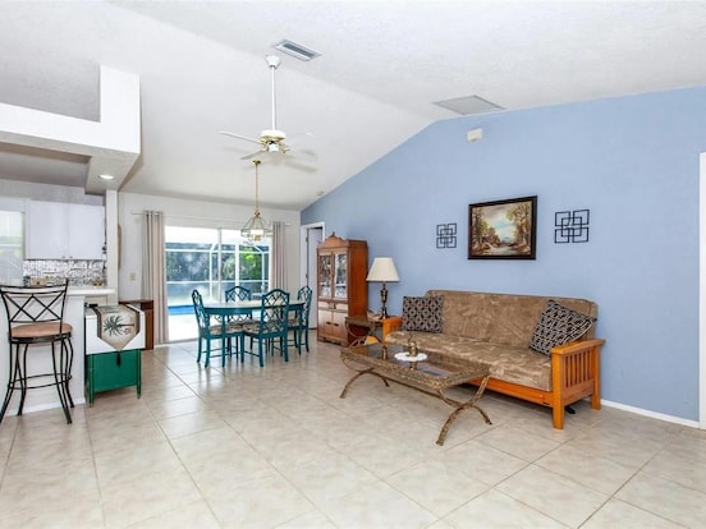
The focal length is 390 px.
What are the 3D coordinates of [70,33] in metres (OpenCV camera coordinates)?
(-1.99, -1.63, 2.74)

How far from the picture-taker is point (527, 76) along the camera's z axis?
326cm

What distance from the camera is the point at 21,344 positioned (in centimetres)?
314

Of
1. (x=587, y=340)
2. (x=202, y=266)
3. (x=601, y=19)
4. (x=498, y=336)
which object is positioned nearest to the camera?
(x=601, y=19)

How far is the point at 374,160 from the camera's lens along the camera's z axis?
5963 millimetres

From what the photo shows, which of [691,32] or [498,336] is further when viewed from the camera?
[498,336]

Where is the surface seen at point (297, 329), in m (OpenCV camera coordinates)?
(-0.79, 0.91, 5.56)

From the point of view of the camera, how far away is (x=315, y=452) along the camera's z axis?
262cm

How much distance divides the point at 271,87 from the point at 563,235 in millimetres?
3110

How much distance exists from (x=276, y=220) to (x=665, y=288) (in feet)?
19.6

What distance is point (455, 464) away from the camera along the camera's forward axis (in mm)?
2490

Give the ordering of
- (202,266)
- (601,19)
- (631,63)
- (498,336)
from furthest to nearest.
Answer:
(202,266) → (498,336) → (631,63) → (601,19)

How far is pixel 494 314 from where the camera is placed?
4.22 metres

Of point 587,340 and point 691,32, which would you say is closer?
point 691,32

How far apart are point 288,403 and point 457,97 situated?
3319 mm

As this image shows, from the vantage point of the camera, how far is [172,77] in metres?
3.43

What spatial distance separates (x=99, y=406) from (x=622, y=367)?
460 centimetres

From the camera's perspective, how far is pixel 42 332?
3032 mm

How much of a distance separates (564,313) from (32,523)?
3.83 meters

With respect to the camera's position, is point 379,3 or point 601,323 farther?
point 601,323

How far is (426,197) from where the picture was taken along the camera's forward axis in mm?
5236

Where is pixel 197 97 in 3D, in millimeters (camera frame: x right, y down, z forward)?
(-1510, -1620, 3801)

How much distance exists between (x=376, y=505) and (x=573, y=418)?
207 centimetres
